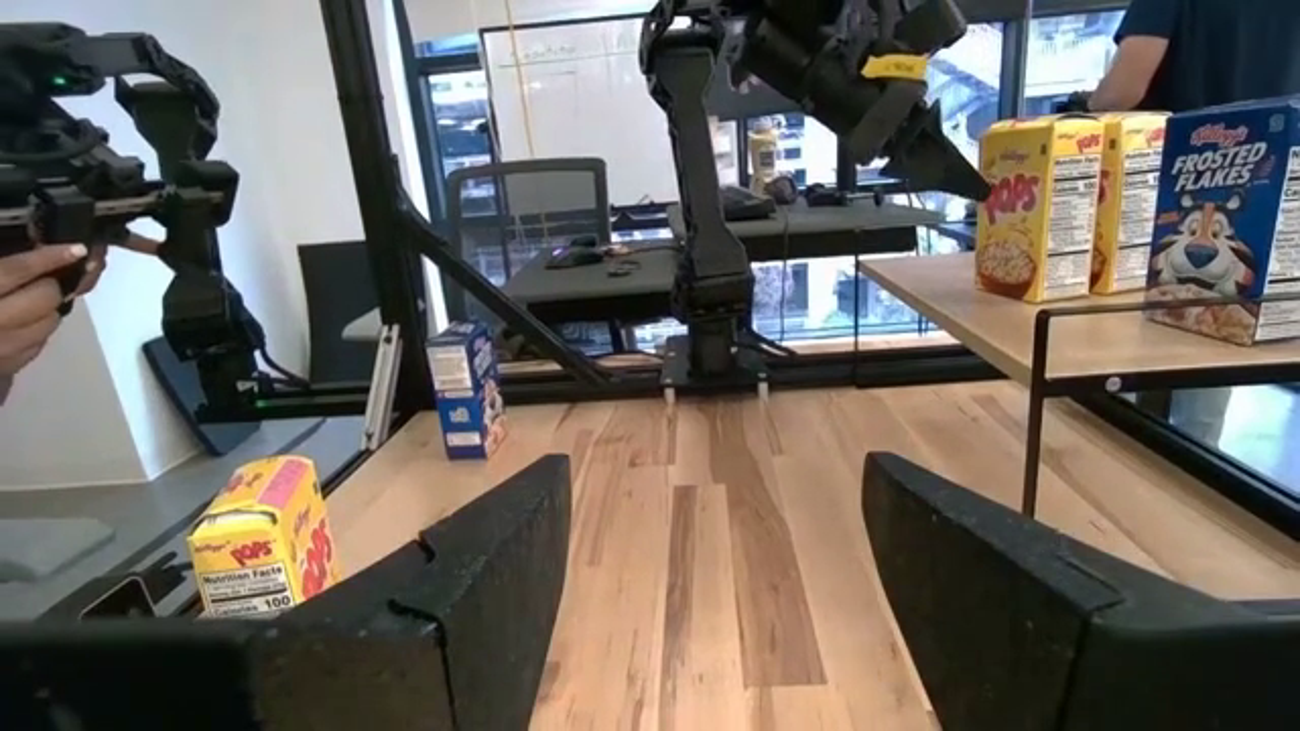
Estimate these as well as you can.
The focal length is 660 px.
If I pad the canvas so the yellow box near (1134, 130) ends up centred, which side needs the extra padding, left or right?
Right
If the camera swivels sideways, in which direction, left or right, does the yellow box near (1134, 130) get centred before it is lost?
Right
